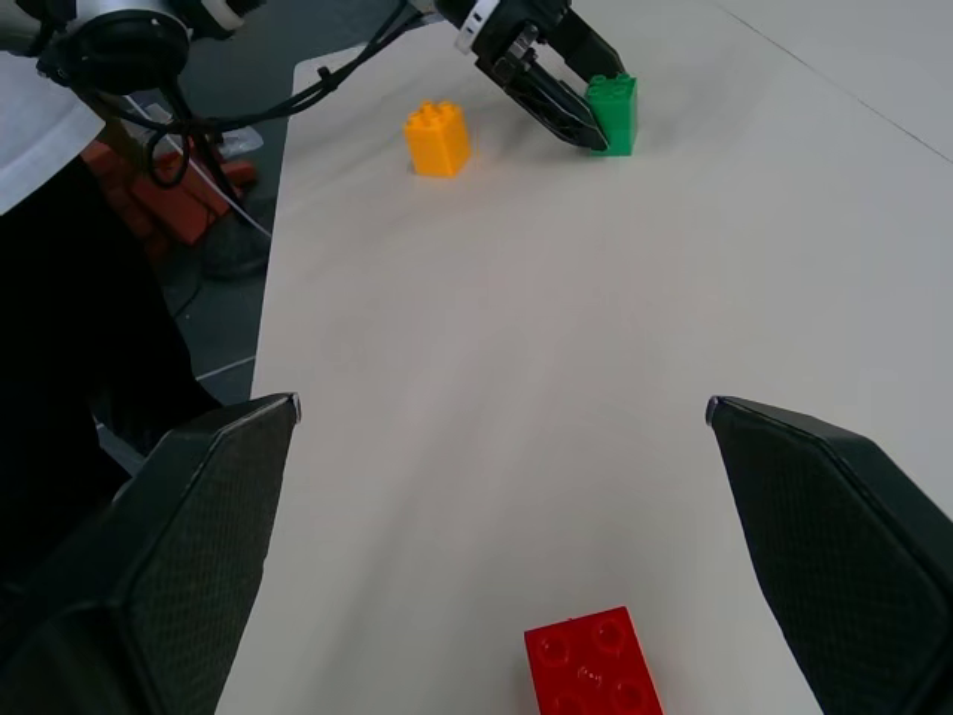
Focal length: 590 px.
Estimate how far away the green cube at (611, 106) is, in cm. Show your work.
Real size: about 4.6 cm
Endpoints: (611, 78), (611, 155)
Apparent size = 155 - 78 = 77 px
Depth = focal length * real size / apparent size = 590 * 4.6 / 77 = 35.2 cm
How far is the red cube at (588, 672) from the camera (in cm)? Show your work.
Real size: about 3.0 cm
Endpoints: (533, 686), (644, 659)
Apparent size = sqrt((644 - 533)^2 + (686 - 659)^2) = 114 px
Depth = focal length * real size / apparent size = 590 * 3.0 / 114 = 15.5 cm
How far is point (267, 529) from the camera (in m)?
0.089
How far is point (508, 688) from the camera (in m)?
0.183
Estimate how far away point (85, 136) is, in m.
0.489
